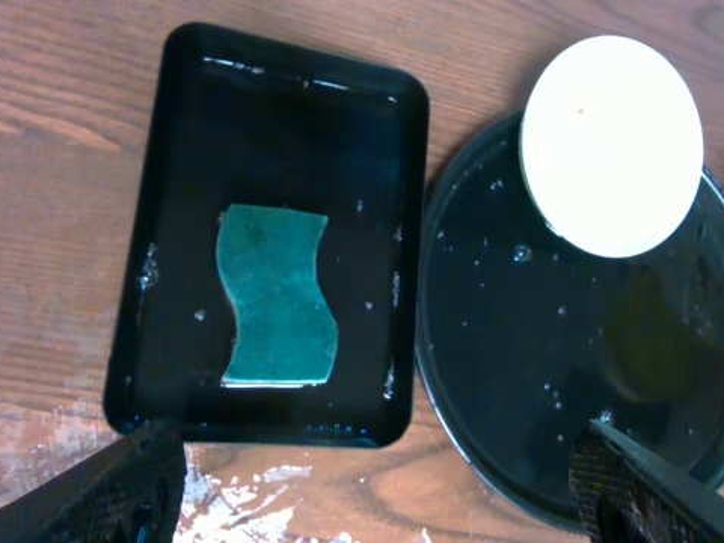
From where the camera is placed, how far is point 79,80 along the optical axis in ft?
1.12

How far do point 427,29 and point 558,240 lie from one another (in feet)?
0.70

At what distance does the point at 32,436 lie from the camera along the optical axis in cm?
30.0

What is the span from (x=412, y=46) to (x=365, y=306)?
0.23 meters

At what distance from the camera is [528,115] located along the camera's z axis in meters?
0.39

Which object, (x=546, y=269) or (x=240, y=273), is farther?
(x=546, y=269)

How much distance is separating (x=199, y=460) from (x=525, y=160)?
330 mm

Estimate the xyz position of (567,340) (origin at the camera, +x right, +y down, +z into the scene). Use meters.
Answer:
(0.172, 0.057, 0.402)

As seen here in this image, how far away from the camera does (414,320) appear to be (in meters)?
0.35

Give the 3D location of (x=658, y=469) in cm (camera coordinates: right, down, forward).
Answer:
(4.4, 2.9, 7.0)

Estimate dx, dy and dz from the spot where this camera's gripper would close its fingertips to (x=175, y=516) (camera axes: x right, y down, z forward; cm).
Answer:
(-3.9, 1.4, 0.1)

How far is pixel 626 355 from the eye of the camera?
1.362 feet

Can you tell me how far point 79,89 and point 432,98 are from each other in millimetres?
263

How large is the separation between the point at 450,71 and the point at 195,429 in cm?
34.5

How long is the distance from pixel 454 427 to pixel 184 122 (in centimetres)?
29.3

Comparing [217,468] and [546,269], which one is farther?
[546,269]

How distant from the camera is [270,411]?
1.093 ft

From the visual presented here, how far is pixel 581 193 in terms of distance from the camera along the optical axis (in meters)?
0.42

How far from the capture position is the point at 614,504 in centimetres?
7.9

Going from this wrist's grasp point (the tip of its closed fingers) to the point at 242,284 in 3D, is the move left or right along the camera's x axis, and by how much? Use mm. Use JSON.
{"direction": "left", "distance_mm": 83}

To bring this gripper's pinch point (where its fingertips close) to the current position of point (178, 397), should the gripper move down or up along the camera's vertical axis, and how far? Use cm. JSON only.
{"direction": "down", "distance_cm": 4.7}

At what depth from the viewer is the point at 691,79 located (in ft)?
1.63

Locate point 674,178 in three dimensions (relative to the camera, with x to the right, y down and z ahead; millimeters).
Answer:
(280, -83, 426)

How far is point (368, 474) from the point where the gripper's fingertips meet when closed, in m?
0.28

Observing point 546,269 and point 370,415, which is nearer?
point 370,415
